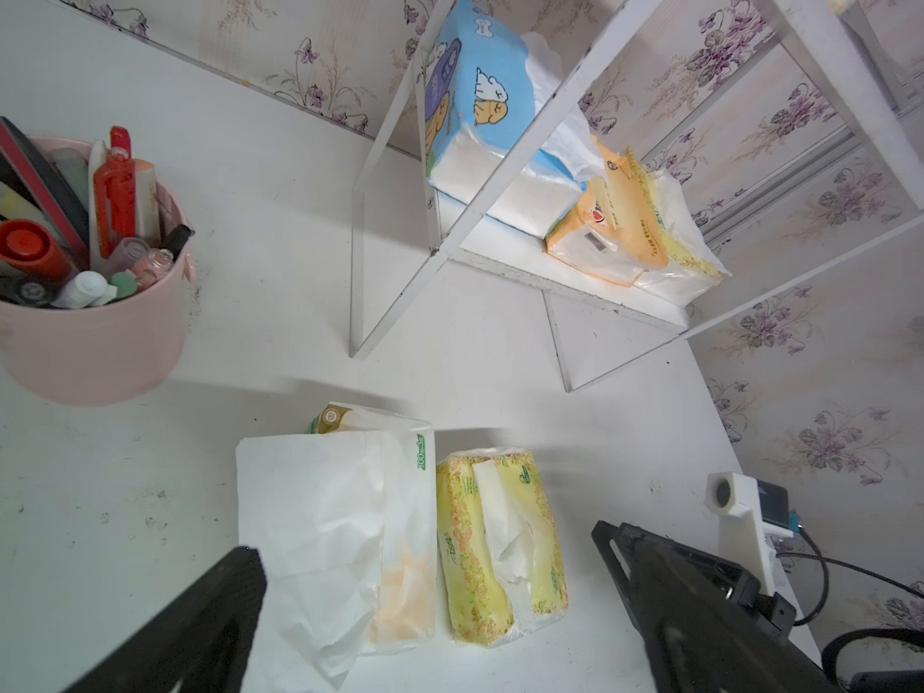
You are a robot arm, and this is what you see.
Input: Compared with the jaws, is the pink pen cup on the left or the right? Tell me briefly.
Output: Left.
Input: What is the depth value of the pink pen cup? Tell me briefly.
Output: Roughly 19.7 centimeters.
